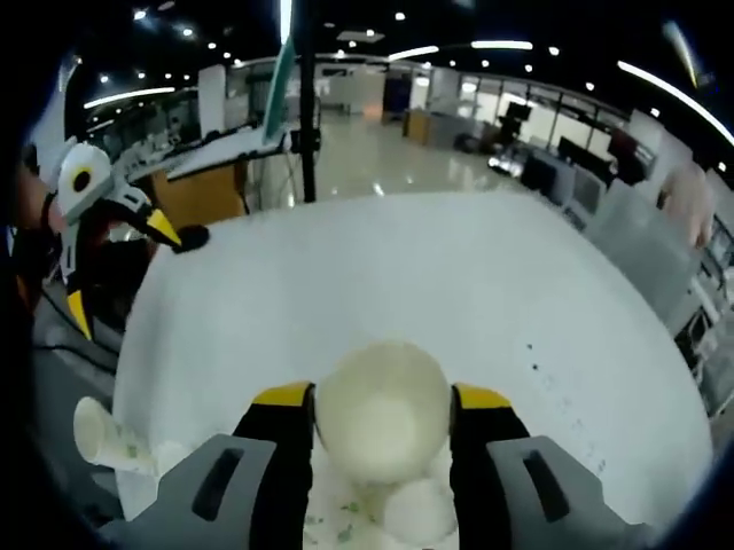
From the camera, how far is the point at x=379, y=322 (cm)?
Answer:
30.2 cm, roughly.
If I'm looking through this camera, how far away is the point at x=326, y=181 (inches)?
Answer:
Depth: 110.6 in.
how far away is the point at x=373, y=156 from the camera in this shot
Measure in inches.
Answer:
Approximately 144.5 in.
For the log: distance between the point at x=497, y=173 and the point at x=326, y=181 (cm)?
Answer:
Looks like 308.8 cm.
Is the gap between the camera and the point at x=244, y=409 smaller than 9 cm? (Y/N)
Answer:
N
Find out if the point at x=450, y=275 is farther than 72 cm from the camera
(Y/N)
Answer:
N
